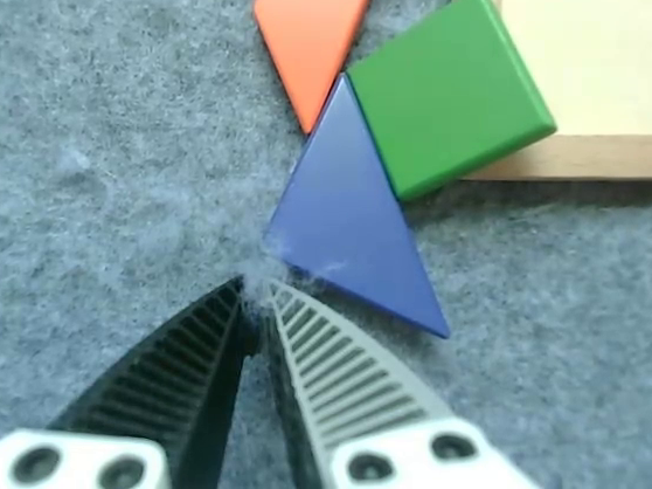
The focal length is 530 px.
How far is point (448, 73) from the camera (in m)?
0.12
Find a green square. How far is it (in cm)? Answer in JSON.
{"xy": [450, 97], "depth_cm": 11.5}
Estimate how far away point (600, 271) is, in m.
0.13
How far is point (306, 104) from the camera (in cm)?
12.5
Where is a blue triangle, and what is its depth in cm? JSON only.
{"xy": [338, 228], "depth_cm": 12.0}
